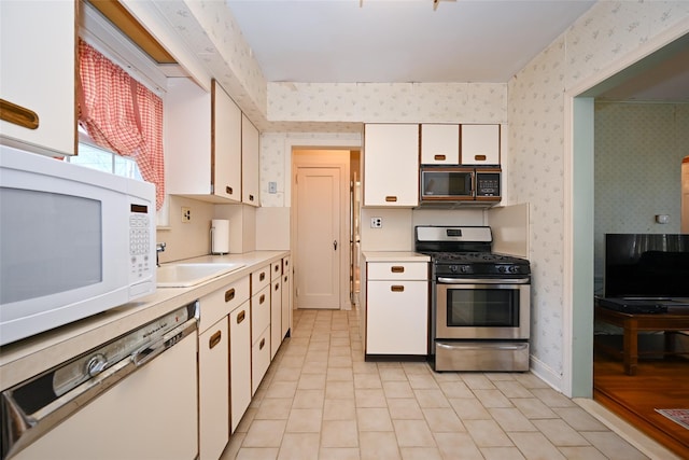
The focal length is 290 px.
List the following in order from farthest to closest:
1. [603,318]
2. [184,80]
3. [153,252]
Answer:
[603,318]
[184,80]
[153,252]

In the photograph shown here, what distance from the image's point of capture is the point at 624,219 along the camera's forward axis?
2.87 metres

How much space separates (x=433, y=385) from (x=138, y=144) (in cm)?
244

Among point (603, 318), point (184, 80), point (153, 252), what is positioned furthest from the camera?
point (603, 318)

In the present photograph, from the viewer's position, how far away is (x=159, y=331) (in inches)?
34.2

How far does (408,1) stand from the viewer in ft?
5.80

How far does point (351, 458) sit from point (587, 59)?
8.74 ft

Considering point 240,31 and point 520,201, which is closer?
point 240,31

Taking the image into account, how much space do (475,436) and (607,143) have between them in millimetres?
3028

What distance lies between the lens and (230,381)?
1.42 m

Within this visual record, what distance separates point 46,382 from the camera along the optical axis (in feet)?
1.72

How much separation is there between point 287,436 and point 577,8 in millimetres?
3035

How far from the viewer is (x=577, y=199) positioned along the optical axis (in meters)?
1.91

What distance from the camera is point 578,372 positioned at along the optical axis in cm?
192

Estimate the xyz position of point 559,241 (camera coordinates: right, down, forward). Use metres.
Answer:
(1.50, 0.08, 2.03)

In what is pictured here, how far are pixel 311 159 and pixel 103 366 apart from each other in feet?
11.9

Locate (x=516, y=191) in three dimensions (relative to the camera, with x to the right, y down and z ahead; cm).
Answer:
(151, -34, 257)

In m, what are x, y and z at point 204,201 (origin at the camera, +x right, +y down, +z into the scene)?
(-1.17, -0.23, 2.43)

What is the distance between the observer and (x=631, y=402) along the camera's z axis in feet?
6.07

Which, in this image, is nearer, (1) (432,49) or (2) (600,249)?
(1) (432,49)

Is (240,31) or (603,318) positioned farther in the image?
(603,318)

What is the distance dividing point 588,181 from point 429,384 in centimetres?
175

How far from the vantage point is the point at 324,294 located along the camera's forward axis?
4039 millimetres
